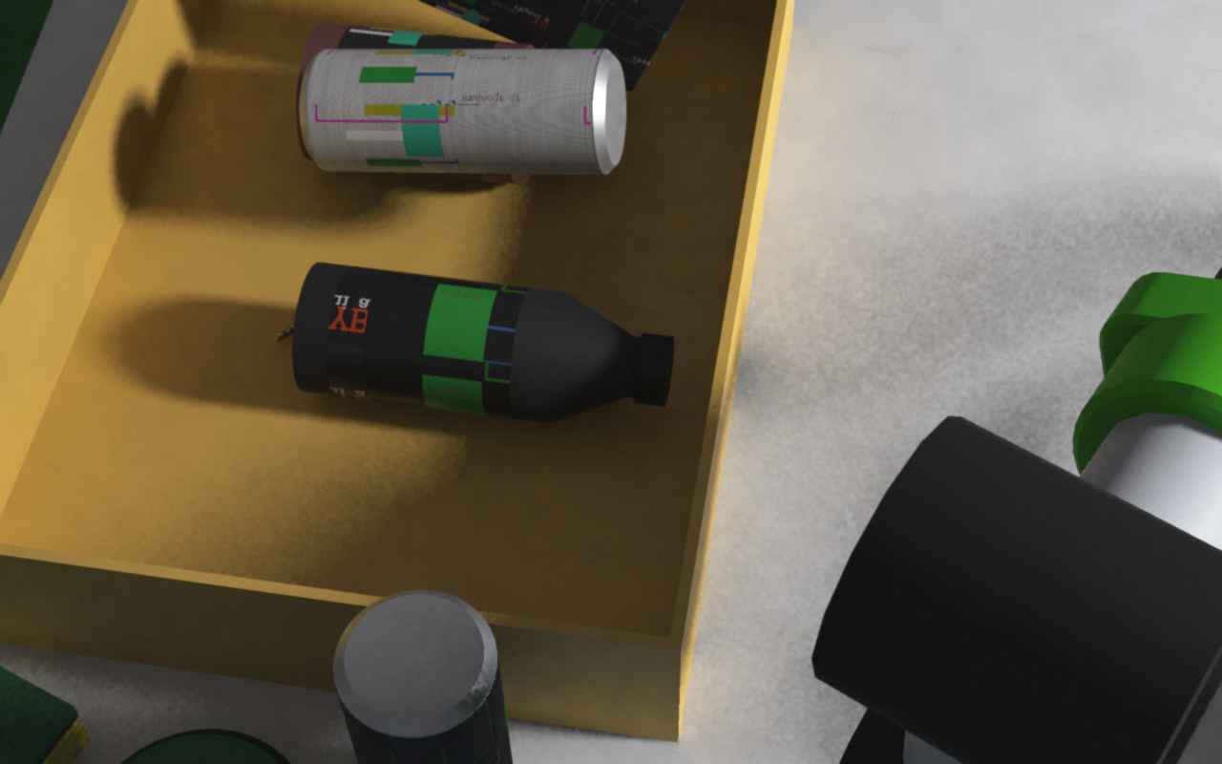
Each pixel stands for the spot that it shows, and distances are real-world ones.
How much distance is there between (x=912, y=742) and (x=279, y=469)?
38.8 cm

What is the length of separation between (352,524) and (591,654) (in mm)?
150

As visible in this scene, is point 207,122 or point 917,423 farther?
point 207,122

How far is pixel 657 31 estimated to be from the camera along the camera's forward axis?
86.0 cm

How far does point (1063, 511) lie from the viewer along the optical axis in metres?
0.41

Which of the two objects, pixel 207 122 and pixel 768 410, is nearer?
pixel 768 410

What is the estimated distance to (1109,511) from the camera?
0.42 m

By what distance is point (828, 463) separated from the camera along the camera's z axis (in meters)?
0.81

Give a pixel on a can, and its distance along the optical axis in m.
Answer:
(464,111), 0.796 m

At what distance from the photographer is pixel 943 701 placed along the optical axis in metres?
0.41

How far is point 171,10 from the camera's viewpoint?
91.9cm

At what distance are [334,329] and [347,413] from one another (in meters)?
0.05

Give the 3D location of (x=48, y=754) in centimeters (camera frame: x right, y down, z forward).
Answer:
(-21.1, 14.0, 71.2)

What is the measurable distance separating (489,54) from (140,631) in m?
0.28

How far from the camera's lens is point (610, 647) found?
681 millimetres

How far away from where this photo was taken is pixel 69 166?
822 millimetres

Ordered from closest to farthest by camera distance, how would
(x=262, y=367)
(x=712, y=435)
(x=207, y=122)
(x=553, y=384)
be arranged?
1. (x=712, y=435)
2. (x=553, y=384)
3. (x=262, y=367)
4. (x=207, y=122)

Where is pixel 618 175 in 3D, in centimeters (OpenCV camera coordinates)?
(0.3, -9.8, 90.5)
